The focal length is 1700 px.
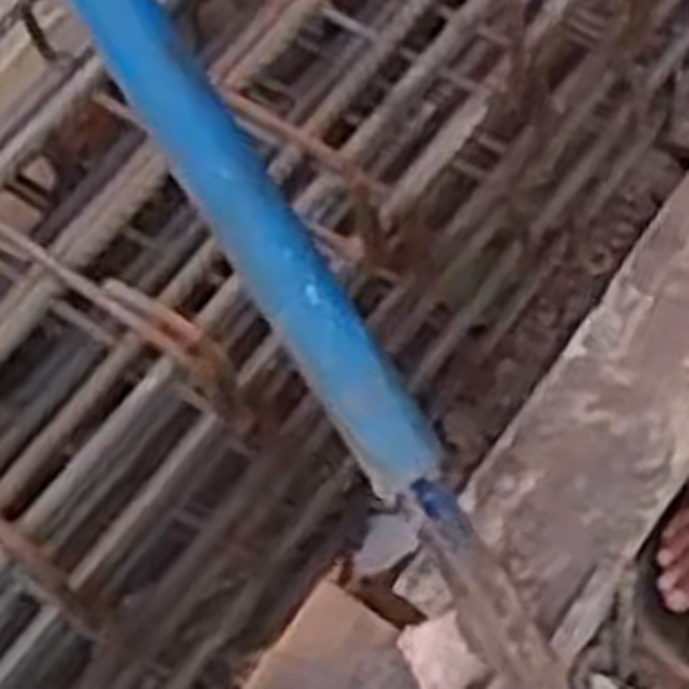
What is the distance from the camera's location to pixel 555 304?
1.329 meters

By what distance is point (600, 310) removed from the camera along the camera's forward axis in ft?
4.317

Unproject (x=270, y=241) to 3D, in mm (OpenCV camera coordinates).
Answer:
(-20, -28, 462)

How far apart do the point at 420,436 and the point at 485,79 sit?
0.570m

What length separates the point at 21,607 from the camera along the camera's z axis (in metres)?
0.931

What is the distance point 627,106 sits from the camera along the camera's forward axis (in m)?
1.217

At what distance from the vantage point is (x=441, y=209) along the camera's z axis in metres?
1.092

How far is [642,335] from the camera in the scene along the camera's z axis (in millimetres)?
1290

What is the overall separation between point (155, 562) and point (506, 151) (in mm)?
348

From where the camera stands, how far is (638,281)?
1.323m

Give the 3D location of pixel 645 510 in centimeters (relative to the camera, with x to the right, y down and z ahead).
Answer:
(22.5, 12.4, 125.9)

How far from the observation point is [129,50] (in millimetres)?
478

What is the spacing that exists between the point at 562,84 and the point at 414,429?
72.5 centimetres

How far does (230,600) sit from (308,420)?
137 mm

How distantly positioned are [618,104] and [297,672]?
794 mm

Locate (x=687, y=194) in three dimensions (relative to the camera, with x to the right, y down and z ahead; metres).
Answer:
(0.273, -0.120, 1.341)

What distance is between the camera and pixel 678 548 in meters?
1.225
